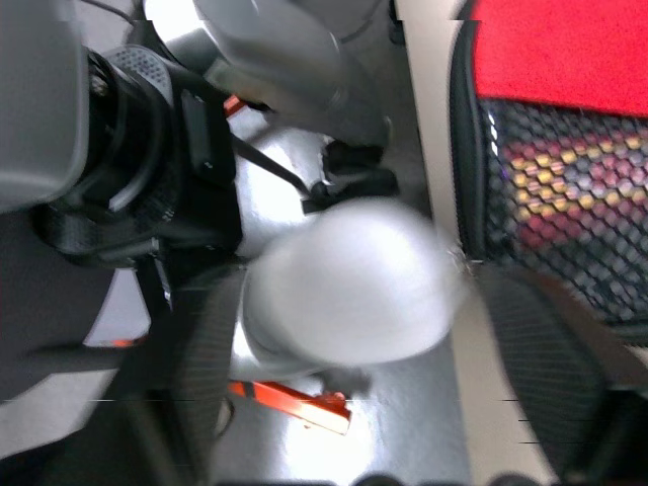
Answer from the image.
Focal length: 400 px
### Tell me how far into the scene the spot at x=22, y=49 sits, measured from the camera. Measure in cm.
It's about 12.0 cm away.

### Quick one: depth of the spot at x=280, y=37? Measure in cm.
It's roughly 33.6 cm from the lens.

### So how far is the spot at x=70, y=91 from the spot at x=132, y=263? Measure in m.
It's about 0.105 m.

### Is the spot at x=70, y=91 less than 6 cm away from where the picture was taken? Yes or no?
no

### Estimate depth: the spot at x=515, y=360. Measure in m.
Roughly 0.089 m.

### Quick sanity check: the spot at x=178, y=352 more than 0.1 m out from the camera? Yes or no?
no

